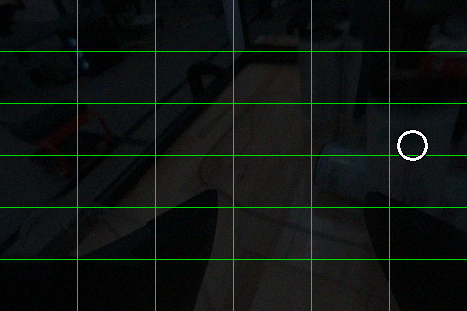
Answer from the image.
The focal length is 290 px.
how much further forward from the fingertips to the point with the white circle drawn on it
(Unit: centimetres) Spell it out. seven centimetres
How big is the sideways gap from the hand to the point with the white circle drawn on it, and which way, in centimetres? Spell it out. eight centimetres right
